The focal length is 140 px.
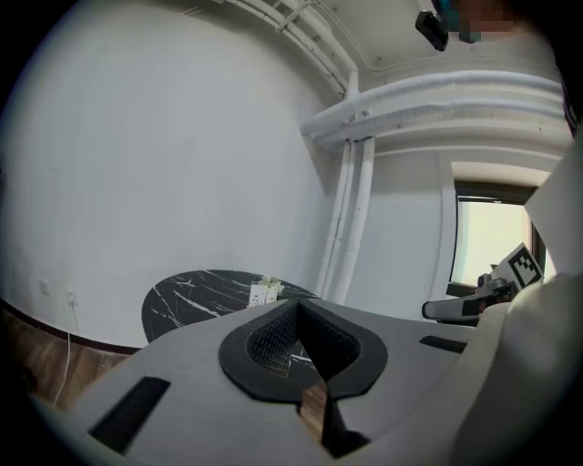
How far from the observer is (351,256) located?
34.48 inches

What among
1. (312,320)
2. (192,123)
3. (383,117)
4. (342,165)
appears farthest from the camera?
(342,165)

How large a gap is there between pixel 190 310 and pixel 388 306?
1116 mm

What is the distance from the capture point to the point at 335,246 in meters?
0.979

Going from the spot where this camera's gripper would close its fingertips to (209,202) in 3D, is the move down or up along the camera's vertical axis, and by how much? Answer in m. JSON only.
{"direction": "up", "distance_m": 0.225}

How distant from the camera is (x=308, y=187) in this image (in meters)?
1.217

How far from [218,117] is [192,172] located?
39.3 cm

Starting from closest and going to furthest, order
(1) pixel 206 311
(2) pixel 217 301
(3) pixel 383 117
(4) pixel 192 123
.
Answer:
(1) pixel 206 311, (2) pixel 217 301, (4) pixel 192 123, (3) pixel 383 117

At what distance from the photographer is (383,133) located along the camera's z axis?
0.901 meters

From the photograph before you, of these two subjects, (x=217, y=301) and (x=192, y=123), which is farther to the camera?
(x=192, y=123)

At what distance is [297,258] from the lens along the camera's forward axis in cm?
122.7

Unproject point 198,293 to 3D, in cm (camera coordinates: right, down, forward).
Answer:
(-38.2, 24.7, 45.8)

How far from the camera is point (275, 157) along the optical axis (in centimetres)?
96.1

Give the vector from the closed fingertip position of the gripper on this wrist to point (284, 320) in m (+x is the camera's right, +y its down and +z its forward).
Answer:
(-0.014, 0.009, -0.023)

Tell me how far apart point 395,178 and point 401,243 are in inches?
20.23

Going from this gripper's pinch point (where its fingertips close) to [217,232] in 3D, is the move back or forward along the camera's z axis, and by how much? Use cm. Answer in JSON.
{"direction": "forward", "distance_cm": 65.8}

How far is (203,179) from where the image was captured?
2.217 feet

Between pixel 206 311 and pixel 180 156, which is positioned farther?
pixel 180 156

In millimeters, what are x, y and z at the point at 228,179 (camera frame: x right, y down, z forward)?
(-403, -322, 768)

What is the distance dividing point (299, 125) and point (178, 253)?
135.0 centimetres

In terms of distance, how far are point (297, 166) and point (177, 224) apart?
0.975 meters

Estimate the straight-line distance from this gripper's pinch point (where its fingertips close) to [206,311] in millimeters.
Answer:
449

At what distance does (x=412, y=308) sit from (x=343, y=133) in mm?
1414

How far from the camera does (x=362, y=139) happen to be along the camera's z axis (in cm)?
96.2

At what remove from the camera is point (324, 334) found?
7.5 centimetres

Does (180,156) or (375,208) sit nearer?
(180,156)

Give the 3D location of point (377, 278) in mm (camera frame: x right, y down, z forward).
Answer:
(603, 333, 877)
